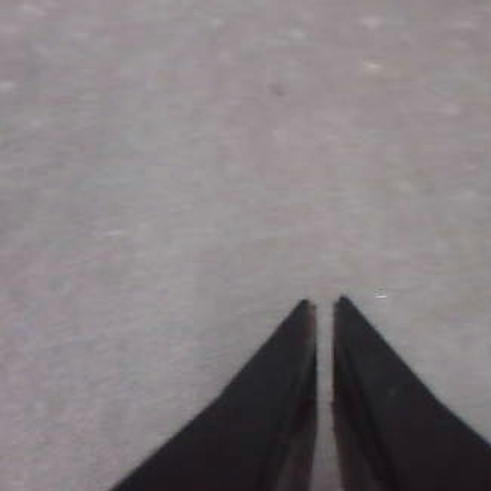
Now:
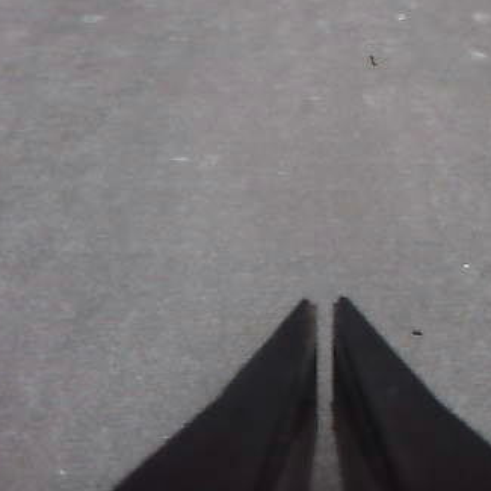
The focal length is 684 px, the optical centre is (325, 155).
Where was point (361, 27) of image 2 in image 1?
[263, 53]
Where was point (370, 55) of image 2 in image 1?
[274, 83]
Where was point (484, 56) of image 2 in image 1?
[377, 67]
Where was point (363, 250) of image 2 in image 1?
[291, 297]
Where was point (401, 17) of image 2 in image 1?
[297, 34]
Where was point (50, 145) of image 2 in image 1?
out of view
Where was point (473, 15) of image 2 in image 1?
[364, 21]
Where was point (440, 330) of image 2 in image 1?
hidden
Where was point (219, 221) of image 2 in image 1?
[161, 292]
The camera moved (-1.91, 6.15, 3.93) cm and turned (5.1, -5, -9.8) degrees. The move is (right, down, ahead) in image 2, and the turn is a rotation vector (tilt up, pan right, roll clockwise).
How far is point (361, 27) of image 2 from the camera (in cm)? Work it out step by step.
Match in image 1: (263, 53)
Lens distortion: small
With the camera's turn undone = (263, 53) rotated by (-5.1, 5, 9.8) degrees = (336, 111)
Shift in y = 111 - 27 = 84 px
Pixels from centre = 111 - 155 = -44 px
Depth = (focal length * move down - pixels from centre * move ahead) / shift = (684 * 6.15 - (-44) * 3.93) / 84 = (4206.6 - (-172.92)) / 84 = 4379.52 / 84 = 52.1 cm
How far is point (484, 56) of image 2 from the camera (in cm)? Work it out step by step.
Match in image 1: (377, 67)
Lens distortion: small
With the camera's turn undone = (377, 67) rotated by (-5.1, 5, 9.8) degrees = (446, 143)
Shift in y = 143 - 56 = 87 px
Pixels from centre = 143 - 155 = -12 px
Depth = (focal length * move down - pixels from centre * move ahead) / shift = (684 * 6.15 - (-12) * 3.93) / 87 = (4206.6 - (-47.16)) / 87 = 4253.76 / 87 = 48.9 cm
